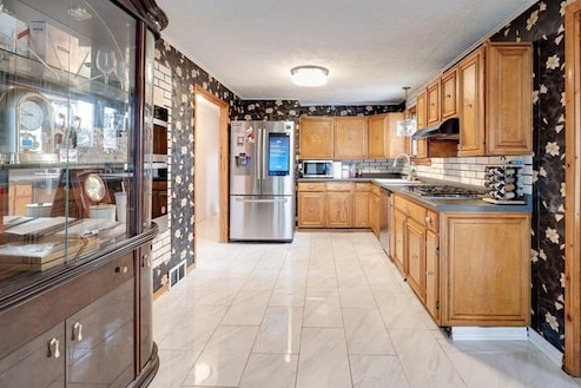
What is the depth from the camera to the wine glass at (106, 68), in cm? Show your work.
Edges: (107, 50), (105, 83)
True size across the line of sight: about 16.3 cm
Size in the image = sqrt((107 - 105)^2 + (83 - 50)^2) = 33 px
Focal length: about 320 px
Distance = focal length * true size / size in the image = 320 * 16.3 / 33 = 158.1 cm
